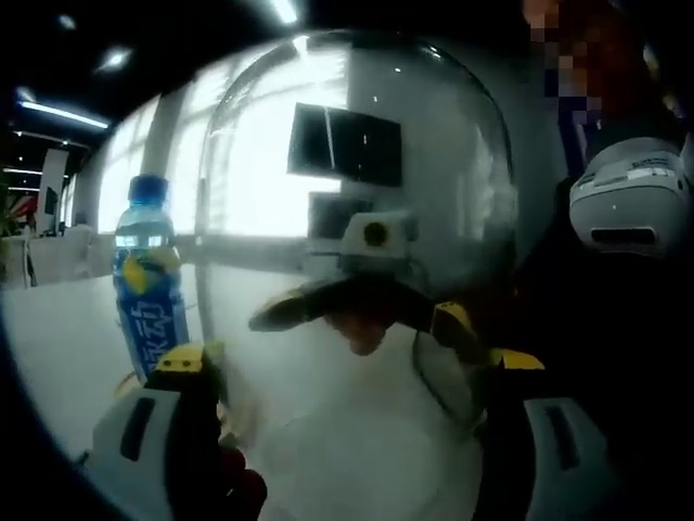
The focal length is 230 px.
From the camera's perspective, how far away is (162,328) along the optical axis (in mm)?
127

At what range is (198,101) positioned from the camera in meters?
1.561

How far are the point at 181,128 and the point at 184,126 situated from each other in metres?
0.049

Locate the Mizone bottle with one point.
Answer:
(150,282)

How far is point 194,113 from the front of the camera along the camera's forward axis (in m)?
1.564

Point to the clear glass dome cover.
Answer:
[358, 217]

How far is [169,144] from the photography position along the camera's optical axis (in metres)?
1.589

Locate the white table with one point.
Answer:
(53, 347)

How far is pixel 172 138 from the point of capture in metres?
1.586

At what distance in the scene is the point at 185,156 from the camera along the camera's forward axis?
1.567 metres

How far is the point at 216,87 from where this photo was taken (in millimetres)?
1543

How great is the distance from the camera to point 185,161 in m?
1.566

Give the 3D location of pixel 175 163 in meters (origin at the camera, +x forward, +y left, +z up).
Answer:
(1.579, 1.678, 0.833)

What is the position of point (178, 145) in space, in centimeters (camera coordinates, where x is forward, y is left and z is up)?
(157.8, 168.7, 102.2)

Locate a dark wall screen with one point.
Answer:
[345,143]
